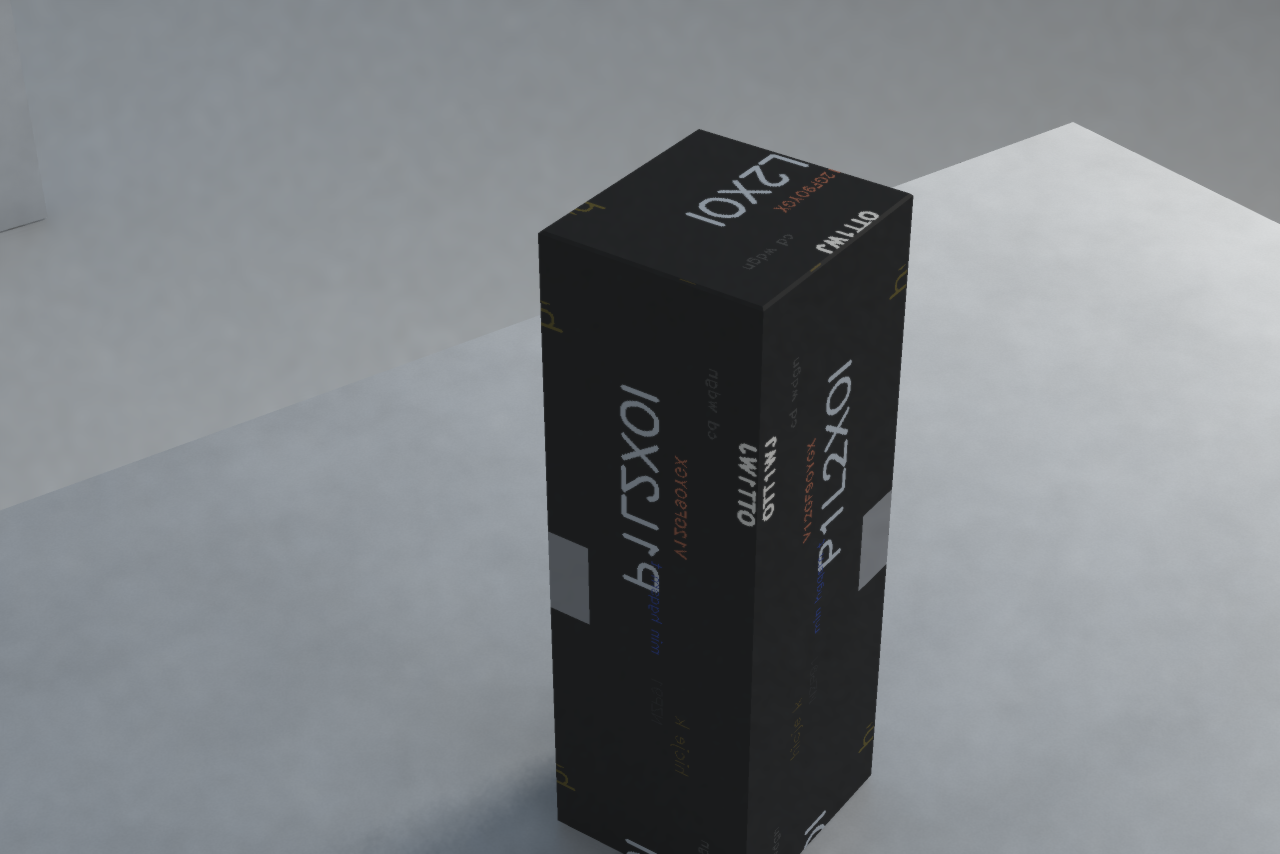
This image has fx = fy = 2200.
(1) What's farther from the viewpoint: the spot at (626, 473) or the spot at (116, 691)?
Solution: The spot at (116, 691)
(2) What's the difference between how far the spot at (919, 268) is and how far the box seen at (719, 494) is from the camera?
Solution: 395 mm
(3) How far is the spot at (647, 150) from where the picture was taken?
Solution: 2623 mm
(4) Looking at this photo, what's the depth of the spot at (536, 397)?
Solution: 877 mm
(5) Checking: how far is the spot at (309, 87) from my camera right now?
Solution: 2774 mm
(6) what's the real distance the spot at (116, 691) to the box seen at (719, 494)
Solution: 262 mm
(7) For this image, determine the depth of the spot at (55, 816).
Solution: 680 mm
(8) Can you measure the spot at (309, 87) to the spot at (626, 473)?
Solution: 2271 mm
